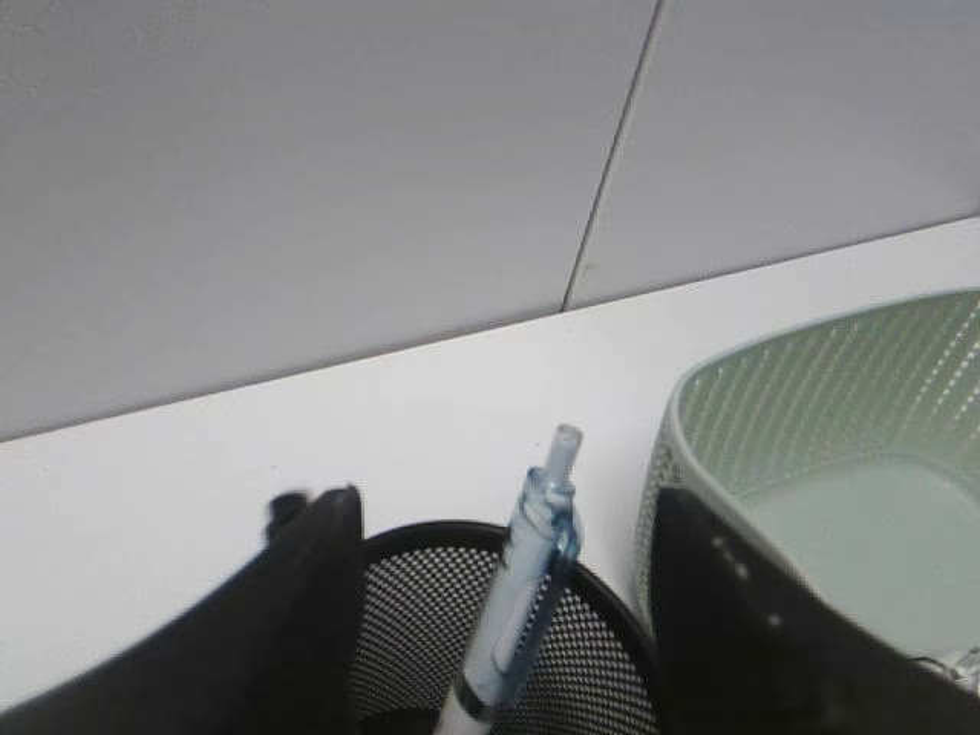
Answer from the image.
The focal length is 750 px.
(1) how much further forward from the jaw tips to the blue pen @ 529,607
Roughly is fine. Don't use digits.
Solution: three centimetres
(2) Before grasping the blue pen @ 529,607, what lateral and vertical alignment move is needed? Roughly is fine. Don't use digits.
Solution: one centimetre to the right, three centimetres down
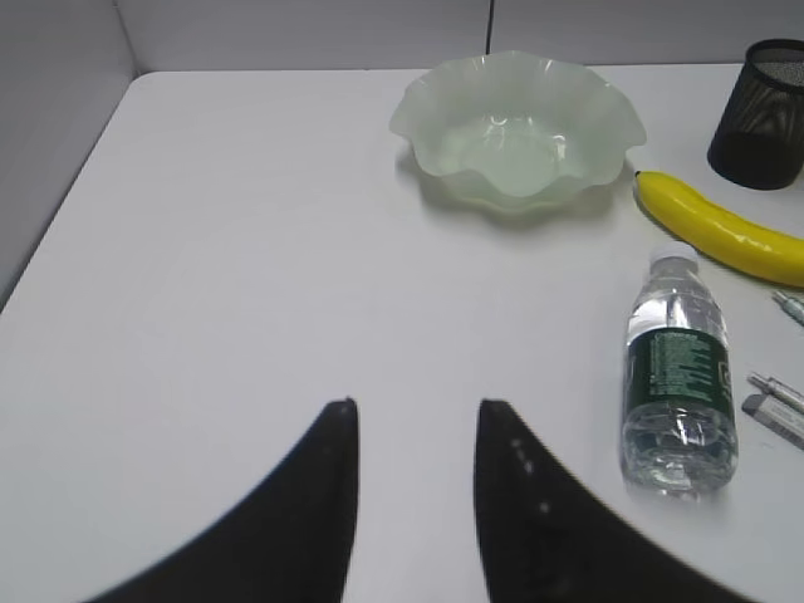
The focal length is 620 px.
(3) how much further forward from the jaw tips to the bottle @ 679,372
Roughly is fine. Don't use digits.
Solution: twenty centimetres
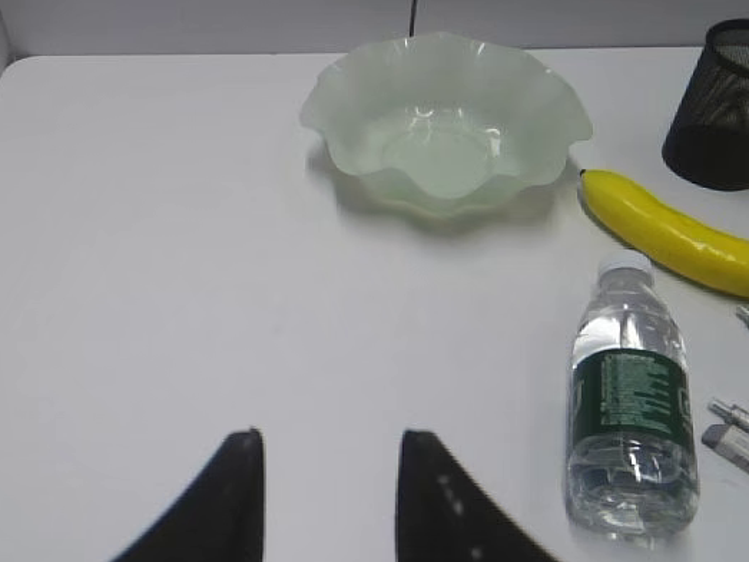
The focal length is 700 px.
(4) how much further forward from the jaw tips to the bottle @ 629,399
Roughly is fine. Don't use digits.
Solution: twenty centimetres
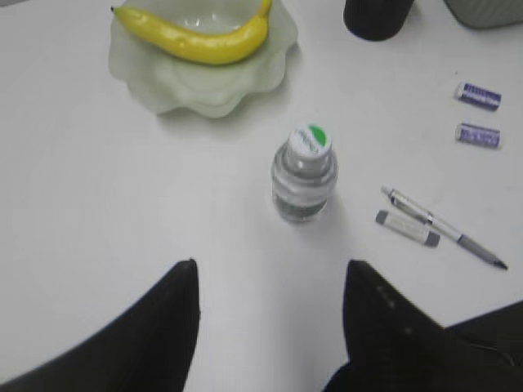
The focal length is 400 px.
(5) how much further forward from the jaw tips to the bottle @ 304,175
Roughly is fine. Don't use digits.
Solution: twenty centimetres
